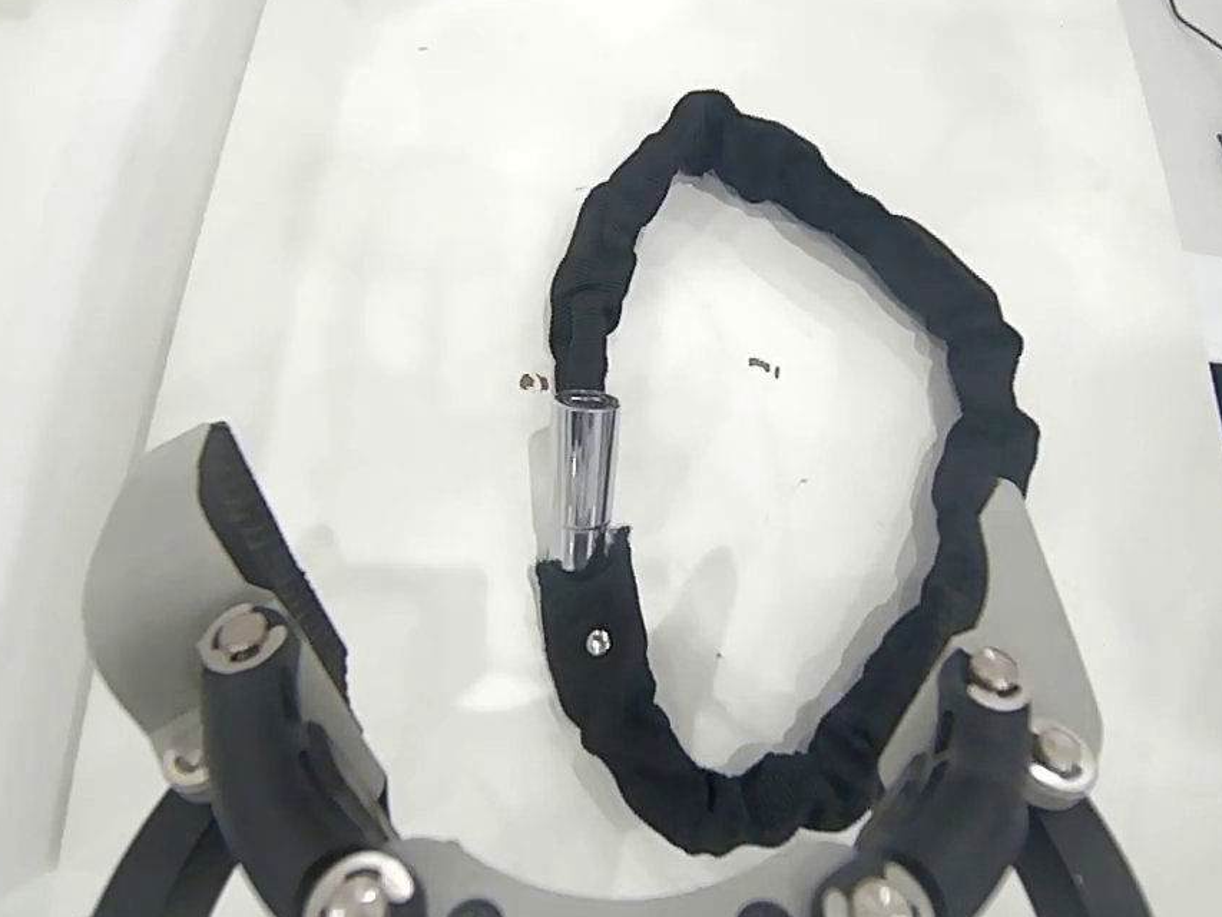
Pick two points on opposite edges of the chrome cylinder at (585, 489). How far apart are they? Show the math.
Physical span ≈ 4.7 cm
Edge pixels: (585, 391), (585, 566)
Apparent span = 566 − 391 = 175 px
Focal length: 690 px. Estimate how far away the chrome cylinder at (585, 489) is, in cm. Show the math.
Distance = focal length × physical span ÷ apparent span = 690 × 4.7 ÷ 175 = 18.5 cm
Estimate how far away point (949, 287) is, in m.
0.239
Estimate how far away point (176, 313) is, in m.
0.207
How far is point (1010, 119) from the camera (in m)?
0.299
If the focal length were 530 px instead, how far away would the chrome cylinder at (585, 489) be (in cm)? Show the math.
Distance = focal length × physical span ÷ apparent span = 530 × 4.7 ÷ 175 = 14.2 cm
